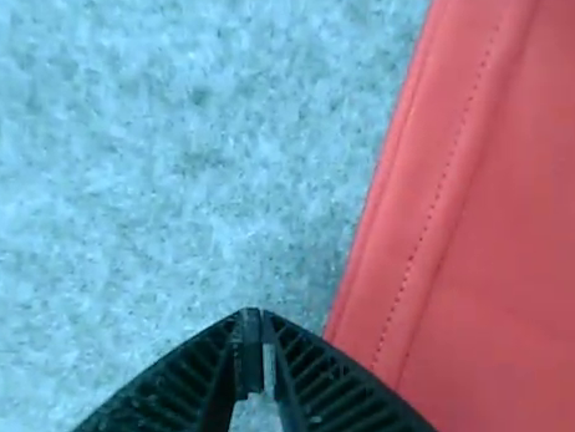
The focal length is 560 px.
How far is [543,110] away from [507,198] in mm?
21

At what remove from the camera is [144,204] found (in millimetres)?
124

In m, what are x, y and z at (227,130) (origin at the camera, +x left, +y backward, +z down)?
(0.013, -0.123, -0.019)

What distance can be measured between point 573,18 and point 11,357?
0.474ft

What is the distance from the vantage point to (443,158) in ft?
0.411

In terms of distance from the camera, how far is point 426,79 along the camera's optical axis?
12.4 centimetres

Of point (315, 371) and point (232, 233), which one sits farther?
point (232, 233)

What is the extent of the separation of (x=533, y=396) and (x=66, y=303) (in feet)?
0.359

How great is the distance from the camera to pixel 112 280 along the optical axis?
0.411 ft

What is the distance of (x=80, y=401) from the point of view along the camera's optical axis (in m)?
0.128

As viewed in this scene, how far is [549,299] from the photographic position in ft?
0.428

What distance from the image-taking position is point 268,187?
125 mm

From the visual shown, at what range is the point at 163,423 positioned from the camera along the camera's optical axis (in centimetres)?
9.0

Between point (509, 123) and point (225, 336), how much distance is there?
0.077m

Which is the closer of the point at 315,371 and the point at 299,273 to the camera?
the point at 315,371

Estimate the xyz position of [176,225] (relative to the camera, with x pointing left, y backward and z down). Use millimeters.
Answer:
(25, -125, 2)

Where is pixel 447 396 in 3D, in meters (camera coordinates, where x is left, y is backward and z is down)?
(-0.037, -0.131, 0.042)

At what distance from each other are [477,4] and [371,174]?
0.138 ft

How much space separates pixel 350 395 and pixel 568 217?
7.0 cm

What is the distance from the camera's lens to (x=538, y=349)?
13.1 cm
